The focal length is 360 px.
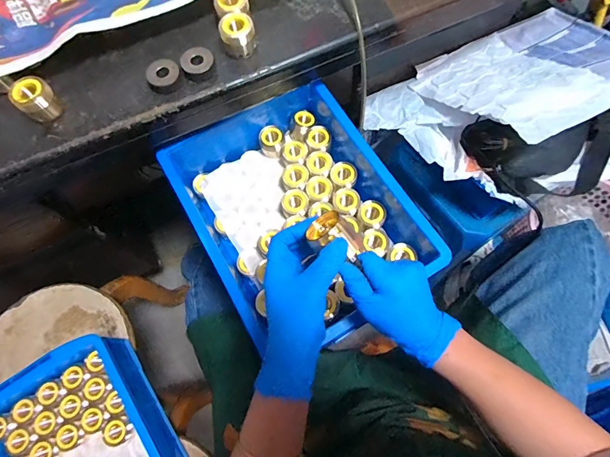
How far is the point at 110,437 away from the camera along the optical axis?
54.1cm

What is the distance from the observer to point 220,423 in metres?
0.539

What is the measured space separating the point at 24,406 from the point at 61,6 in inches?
22.84

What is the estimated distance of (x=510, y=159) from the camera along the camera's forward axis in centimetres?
60.5

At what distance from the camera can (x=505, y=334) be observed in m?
0.496

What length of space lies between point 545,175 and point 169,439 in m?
0.762

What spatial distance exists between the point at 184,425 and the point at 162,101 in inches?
23.35

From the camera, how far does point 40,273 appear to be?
0.819 meters

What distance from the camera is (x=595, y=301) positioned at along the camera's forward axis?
1.566 feet

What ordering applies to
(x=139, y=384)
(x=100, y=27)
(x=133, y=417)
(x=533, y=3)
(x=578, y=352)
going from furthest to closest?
1. (x=533, y=3)
2. (x=139, y=384)
3. (x=133, y=417)
4. (x=578, y=352)
5. (x=100, y=27)

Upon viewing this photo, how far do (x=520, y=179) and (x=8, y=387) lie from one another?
34.69 inches

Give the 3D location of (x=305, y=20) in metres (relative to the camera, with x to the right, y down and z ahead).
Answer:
(0.000, -0.278, 0.477)

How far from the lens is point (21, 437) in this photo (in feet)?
1.784

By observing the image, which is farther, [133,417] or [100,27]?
[133,417]

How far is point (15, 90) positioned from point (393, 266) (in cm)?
45.4

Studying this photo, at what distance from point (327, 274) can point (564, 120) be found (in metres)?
0.446

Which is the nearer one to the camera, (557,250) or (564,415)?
(564,415)

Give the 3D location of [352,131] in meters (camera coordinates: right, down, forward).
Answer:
(0.066, -0.137, 0.502)

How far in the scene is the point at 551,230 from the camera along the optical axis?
53.7cm

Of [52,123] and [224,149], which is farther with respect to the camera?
[224,149]

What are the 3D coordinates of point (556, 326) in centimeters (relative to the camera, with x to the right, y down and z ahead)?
(33.5, 13.1, 47.7)

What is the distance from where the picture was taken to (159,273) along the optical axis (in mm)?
1165

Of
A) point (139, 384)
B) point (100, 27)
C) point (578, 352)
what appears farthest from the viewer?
point (139, 384)
